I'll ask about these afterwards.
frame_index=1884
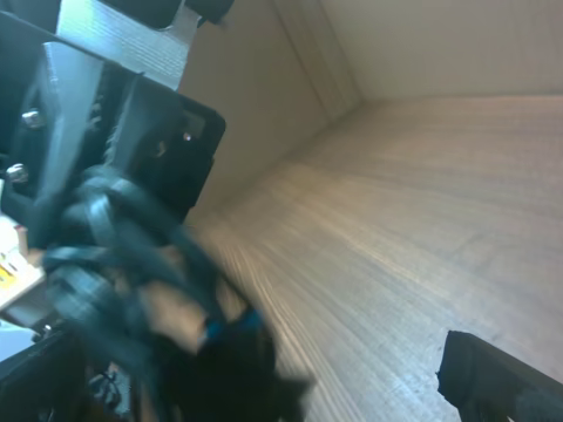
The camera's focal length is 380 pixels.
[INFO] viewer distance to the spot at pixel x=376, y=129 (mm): 811
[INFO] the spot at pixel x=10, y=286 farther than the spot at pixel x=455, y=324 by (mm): 1499
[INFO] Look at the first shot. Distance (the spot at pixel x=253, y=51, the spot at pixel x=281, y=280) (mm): 595
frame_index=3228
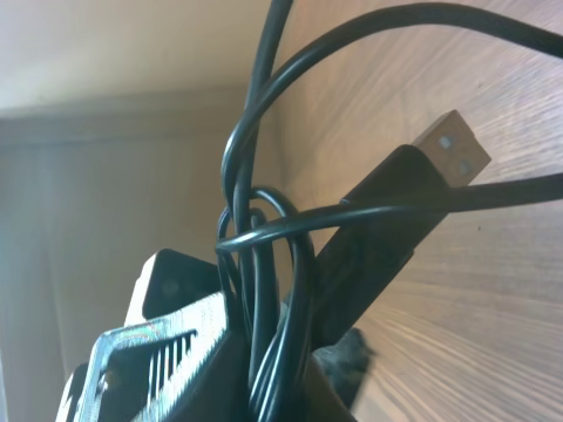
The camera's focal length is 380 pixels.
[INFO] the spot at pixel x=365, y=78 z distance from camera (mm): 435
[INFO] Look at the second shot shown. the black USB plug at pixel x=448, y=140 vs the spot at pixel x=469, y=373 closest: black USB plug at pixel x=448, y=140
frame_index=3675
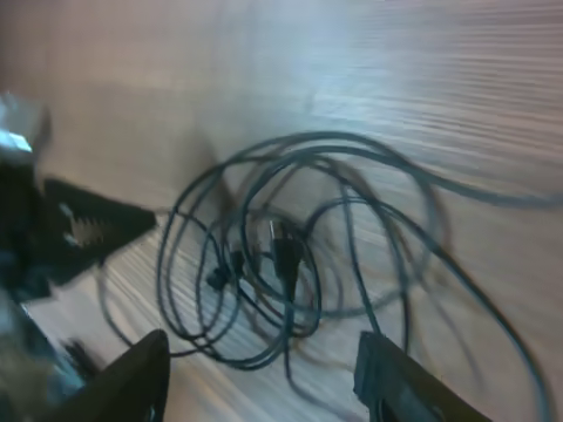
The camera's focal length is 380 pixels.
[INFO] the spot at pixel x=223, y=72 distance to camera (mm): 291
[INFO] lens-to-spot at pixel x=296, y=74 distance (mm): 247
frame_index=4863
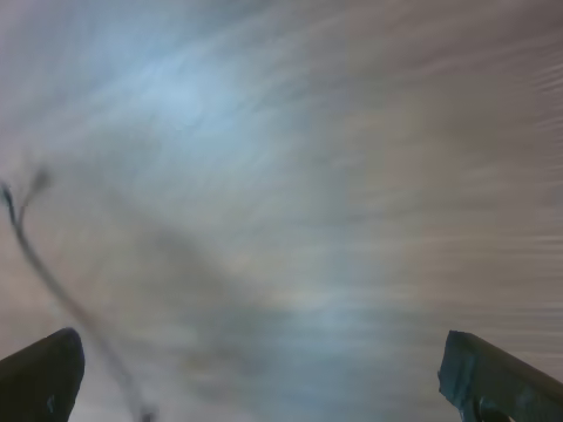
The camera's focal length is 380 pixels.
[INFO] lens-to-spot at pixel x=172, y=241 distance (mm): 239
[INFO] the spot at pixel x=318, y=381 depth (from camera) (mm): 238
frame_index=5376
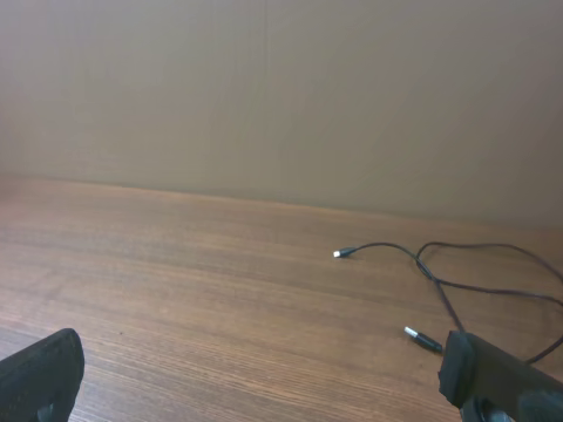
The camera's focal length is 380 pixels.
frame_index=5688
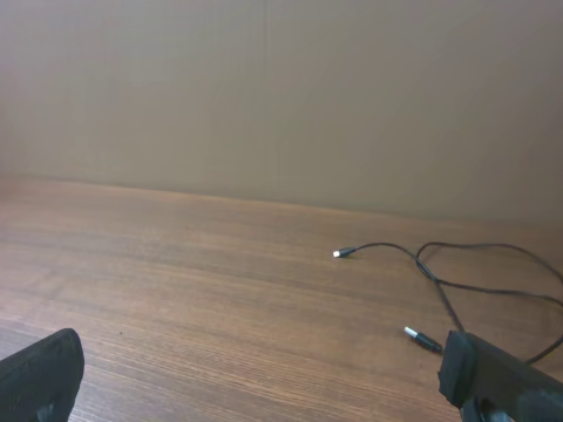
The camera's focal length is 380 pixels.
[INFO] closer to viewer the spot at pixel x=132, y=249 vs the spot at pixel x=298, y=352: spot at pixel x=298, y=352
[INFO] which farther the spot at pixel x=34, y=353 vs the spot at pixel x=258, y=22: spot at pixel x=258, y=22
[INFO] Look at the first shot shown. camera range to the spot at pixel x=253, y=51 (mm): 902
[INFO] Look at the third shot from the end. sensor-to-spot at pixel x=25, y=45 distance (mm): 220
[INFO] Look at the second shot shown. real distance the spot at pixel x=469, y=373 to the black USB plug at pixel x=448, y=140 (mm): 288
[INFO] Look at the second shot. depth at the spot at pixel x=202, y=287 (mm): 206
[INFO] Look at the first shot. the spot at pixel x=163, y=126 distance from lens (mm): 135
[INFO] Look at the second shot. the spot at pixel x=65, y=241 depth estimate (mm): 910
